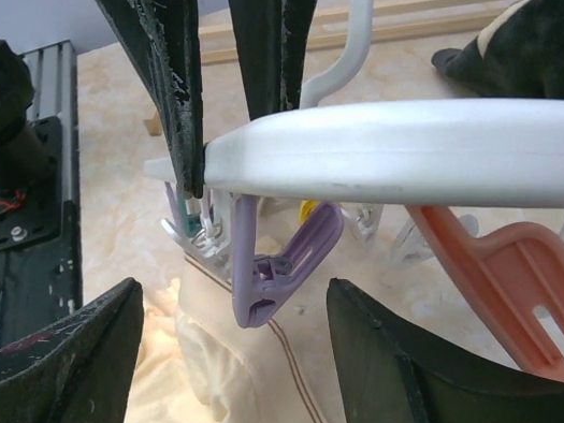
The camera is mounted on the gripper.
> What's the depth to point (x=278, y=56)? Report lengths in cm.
10.9
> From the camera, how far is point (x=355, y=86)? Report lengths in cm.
51.4
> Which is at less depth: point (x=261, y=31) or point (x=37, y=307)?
point (x=261, y=31)
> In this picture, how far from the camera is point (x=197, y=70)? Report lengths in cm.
10.5
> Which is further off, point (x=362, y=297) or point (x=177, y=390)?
point (x=177, y=390)
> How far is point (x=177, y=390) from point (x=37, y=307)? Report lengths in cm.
15.3
